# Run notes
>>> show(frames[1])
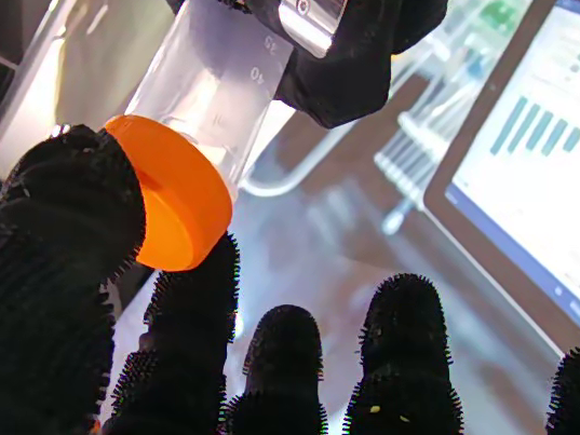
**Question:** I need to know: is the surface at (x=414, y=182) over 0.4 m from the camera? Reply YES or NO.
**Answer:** YES

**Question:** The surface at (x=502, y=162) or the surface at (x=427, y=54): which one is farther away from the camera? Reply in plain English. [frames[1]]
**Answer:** Depth comparison of the surface at (x=502, y=162) and the surface at (x=427, y=54): the farther is the surface at (x=427, y=54).

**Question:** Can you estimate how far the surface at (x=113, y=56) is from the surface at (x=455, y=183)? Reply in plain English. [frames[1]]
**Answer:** The distance separating the surface at (x=455, y=183) and the surface at (x=113, y=56) is roughly 1.357 m.

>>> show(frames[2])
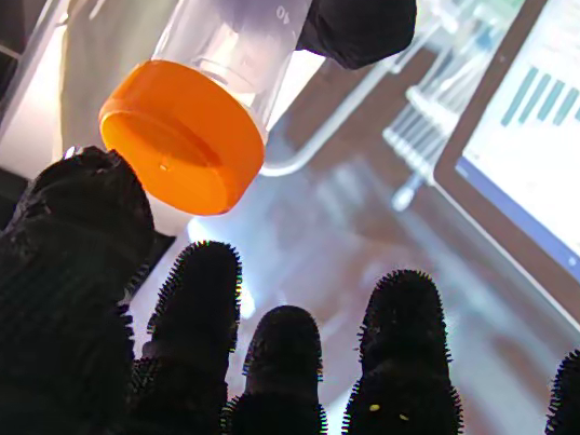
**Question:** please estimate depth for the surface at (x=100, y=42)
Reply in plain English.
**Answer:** The distance from the camera to the surface at (x=100, y=42) is 1.935 m.

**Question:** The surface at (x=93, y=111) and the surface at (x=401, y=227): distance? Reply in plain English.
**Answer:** From the surface at (x=93, y=111) to the surface at (x=401, y=227) it is 1.167 m.

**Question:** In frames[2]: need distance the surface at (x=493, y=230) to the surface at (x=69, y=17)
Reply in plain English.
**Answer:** A string stretched from the surface at (x=493, y=230) to the surface at (x=69, y=17) would measure 2.174 m.

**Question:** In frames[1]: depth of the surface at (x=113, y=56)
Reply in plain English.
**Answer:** The surface at (x=113, y=56) has a depth from the camera of 1.850 m.

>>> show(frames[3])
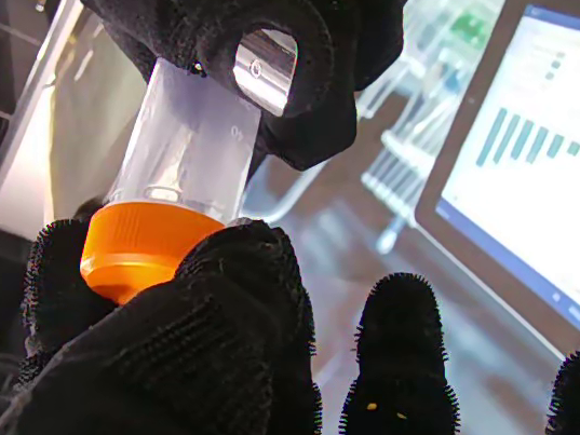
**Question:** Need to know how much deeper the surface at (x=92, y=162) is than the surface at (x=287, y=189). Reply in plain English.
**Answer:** Relative to the surface at (x=287, y=189), the surface at (x=92, y=162) is further back by 0.578 m.

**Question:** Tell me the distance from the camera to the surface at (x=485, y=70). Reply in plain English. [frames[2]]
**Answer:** The scene depth at the surface at (x=485, y=70) is 0.869 m.

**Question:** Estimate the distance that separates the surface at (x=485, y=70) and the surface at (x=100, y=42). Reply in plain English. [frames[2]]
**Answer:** A straight line from the surface at (x=485, y=70) to the surface at (x=100, y=42) would be 1.432 m long.

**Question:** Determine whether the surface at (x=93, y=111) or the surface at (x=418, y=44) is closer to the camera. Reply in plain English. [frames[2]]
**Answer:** Looking at the surface at (x=93, y=111) and the surface at (x=418, y=44), the camera sits closer to the surface at (x=418, y=44).

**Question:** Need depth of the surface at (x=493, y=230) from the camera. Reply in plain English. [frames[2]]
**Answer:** From where the picture was taken, the surface at (x=493, y=230) is about 0.753 m away.

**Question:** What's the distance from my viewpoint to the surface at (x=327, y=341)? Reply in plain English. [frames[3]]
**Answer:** From where the picture was taken, the surface at (x=327, y=341) is about 0.879 m away.

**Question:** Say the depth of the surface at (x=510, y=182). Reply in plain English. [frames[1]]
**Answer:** The surface at (x=510, y=182) has a depth from the camera of 0.777 m.

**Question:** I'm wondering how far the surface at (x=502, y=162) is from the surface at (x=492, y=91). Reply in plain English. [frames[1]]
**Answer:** The straight-line distance between the surface at (x=492, y=91) and the surface at (x=502, y=162) is 0.120 m.

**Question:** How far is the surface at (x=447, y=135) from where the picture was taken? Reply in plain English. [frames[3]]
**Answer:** Looking through the camera, the surface at (x=447, y=135) is about 0.877 m away.

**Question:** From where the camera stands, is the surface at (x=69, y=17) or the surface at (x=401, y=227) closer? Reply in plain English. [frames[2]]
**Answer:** Comparing how far the surface at (x=69, y=17) and the surface at (x=401, y=227) are from the camera, the nearer is the surface at (x=401, y=227).

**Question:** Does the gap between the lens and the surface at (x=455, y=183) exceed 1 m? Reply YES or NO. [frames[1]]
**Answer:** NO

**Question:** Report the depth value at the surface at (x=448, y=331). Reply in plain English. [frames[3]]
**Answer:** The camera is separated from the surface at (x=448, y=331) by 0.744 m.

